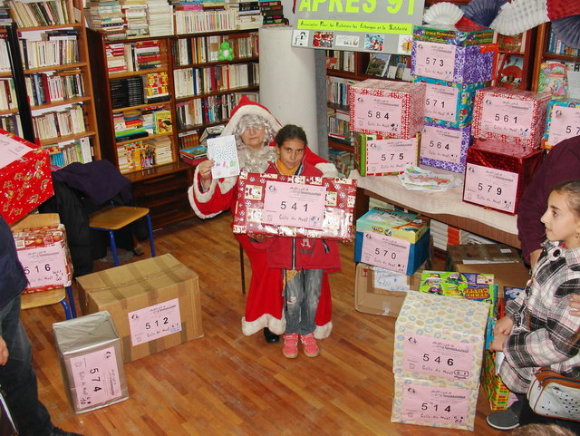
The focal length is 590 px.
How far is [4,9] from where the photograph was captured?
3801 mm

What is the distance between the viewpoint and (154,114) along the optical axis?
4.82 m

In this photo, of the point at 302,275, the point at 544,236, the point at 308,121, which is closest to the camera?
the point at 544,236

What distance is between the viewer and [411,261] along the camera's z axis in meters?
3.39

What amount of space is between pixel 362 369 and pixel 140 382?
1170 mm

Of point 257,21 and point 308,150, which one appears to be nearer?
point 308,150

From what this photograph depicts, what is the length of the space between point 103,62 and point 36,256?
1797 millimetres

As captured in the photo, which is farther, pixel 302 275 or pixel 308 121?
pixel 308 121

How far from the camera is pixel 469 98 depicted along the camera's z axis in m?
3.20

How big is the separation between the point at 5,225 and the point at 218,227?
274cm

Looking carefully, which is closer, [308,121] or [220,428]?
[220,428]

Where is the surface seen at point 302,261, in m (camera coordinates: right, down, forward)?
(0.06, 0.23, 3.08)

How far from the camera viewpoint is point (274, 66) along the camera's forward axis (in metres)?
4.29

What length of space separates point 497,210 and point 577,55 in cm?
107

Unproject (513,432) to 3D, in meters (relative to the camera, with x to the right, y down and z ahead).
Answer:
(0.50, 0.48, 1.31)

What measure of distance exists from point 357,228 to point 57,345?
176 cm

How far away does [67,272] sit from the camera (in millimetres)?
3227

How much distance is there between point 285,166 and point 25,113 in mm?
1975

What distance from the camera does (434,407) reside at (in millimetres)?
2666

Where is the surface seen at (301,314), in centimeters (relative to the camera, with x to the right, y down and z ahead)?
(6, 54, 329)

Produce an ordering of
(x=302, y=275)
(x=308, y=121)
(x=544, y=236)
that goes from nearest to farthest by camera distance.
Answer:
(x=544, y=236)
(x=302, y=275)
(x=308, y=121)

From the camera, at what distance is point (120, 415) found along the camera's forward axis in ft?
9.36

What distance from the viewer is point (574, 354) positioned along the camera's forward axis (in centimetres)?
207
